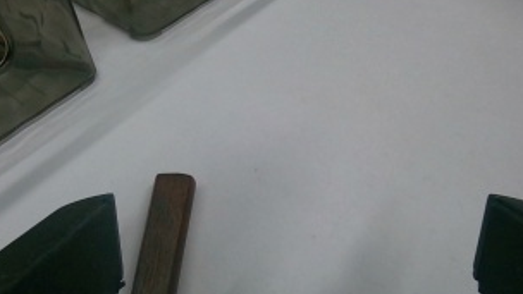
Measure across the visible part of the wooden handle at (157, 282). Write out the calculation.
Actual span ~ 1.5 cm
Endpoints: (135, 278), (176, 286)
Apparent span = sqrt((176 - 135)**2 + (286 - 278)**2) = 42 px
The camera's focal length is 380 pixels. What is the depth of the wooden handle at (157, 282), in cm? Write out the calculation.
Distance = focal length * actual span / apparent span = 380 * 1.5 / 42 = 13.6 cm
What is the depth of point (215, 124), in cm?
18.3
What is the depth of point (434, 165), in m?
0.177
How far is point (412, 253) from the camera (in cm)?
15.1
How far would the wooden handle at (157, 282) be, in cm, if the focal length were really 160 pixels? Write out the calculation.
Distance = focal length * actual span / apparent span = 160 * 1.5 / 42 = 5.7 cm
